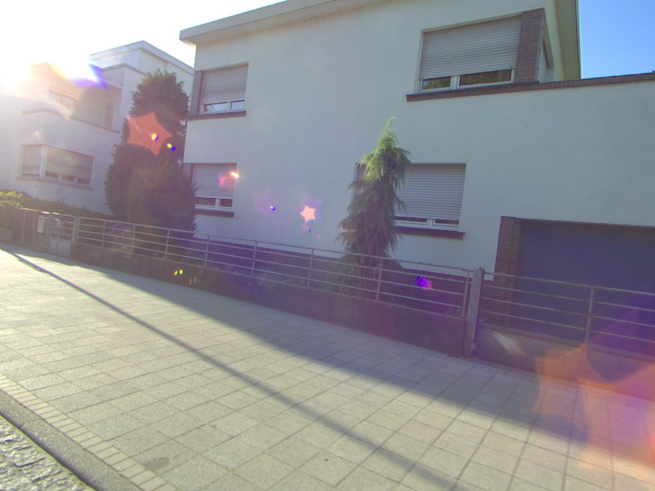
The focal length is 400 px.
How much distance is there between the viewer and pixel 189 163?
14.1 metres

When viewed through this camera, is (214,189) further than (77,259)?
Yes

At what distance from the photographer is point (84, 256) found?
11.6m

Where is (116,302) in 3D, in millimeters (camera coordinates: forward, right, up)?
(7022, -3578, -934)

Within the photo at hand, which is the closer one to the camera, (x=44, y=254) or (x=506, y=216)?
(x=506, y=216)

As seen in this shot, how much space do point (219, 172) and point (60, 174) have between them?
497 inches

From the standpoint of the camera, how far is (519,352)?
18.0 feet

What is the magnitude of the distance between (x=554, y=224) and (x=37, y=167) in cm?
2305

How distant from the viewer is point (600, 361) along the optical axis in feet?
16.3

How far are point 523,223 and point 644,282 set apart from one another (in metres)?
2.32

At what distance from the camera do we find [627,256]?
724 cm

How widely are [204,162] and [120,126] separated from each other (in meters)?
12.7

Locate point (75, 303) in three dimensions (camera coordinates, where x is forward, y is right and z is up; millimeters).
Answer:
(6705, -4057, -903)

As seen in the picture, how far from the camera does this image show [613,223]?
721 cm

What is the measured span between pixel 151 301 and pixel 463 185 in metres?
6.77

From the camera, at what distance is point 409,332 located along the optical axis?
609cm

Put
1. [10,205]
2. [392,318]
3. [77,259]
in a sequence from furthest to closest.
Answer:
[10,205], [77,259], [392,318]

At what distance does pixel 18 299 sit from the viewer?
6689mm

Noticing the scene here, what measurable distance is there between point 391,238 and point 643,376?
4586mm

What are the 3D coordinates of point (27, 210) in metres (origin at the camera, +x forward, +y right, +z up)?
(13.89, -9.90, 1.09)

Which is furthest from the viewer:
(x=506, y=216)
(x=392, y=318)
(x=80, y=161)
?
(x=80, y=161)

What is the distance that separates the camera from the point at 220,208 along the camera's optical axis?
1340cm

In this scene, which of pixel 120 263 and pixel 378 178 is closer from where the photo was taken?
pixel 378 178
